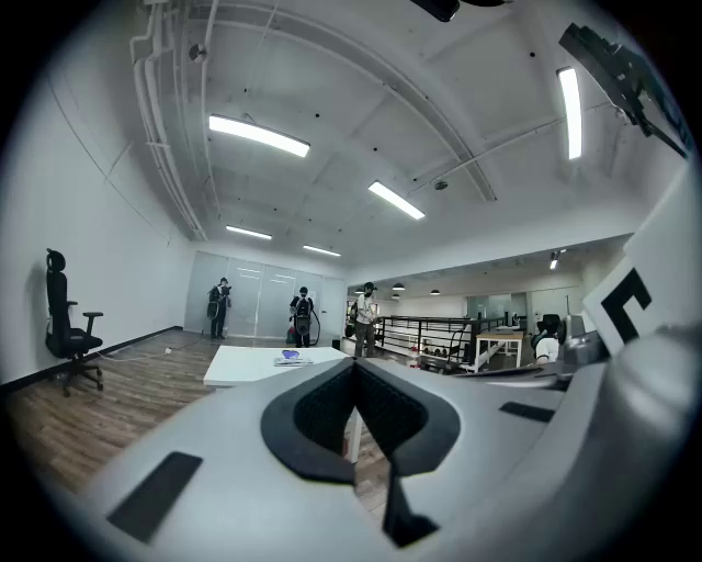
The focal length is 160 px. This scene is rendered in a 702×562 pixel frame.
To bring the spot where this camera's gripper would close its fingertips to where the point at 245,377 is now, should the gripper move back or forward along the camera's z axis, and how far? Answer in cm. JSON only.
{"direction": "forward", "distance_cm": 48.2}

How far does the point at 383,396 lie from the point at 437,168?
3.469 metres

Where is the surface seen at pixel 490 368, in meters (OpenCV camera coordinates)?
(2.817, 1.790, 2.538)

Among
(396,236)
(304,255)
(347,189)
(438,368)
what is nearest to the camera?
(438,368)

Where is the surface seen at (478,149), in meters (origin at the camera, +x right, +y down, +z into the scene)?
(1.868, -1.918, 1.699)

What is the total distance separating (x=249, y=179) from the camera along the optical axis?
3.046 metres

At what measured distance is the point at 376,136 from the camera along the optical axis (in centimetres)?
204.7

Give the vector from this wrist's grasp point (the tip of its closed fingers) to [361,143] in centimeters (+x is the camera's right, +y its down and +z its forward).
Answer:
(14.7, -222.6, 208.1)

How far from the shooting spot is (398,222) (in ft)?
14.504

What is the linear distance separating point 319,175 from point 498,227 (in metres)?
3.617

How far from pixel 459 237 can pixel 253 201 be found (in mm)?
5034

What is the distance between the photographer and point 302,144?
1.471m

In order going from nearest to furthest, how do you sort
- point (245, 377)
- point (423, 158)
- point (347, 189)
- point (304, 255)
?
point (245, 377) → point (423, 158) → point (347, 189) → point (304, 255)

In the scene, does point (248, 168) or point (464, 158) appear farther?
point (248, 168)

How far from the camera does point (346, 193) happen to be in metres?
3.538

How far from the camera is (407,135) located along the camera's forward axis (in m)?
1.945

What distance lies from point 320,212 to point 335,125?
8.228 feet

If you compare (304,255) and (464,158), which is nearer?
(464,158)

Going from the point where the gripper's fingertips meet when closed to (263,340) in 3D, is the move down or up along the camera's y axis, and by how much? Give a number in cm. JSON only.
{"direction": "down", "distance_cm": 169.2}

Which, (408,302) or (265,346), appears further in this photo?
(408,302)

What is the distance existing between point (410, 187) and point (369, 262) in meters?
2.896

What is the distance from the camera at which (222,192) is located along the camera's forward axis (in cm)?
332.4

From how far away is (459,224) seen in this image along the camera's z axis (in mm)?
3060

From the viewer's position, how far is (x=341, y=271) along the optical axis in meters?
6.401

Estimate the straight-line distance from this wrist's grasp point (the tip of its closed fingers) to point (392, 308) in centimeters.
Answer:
721.6

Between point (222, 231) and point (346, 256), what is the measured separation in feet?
14.714

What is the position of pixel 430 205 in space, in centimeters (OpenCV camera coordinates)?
(177.1, -167.1, 334.3)
